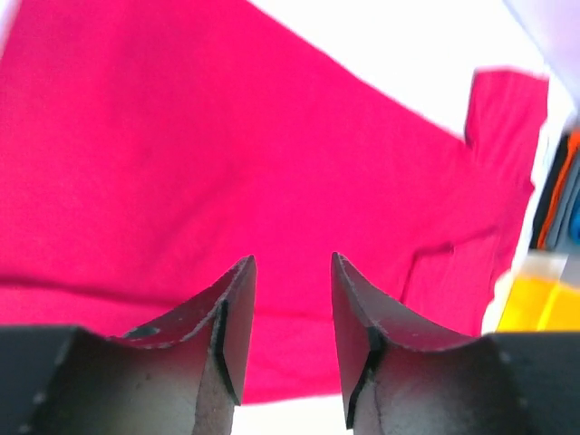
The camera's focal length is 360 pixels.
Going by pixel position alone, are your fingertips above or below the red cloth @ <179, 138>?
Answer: below
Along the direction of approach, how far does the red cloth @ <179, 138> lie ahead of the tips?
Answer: approx. 4.9 inches
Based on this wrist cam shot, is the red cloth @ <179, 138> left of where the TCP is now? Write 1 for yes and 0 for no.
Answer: 1
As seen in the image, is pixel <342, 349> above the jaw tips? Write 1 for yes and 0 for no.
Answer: 0
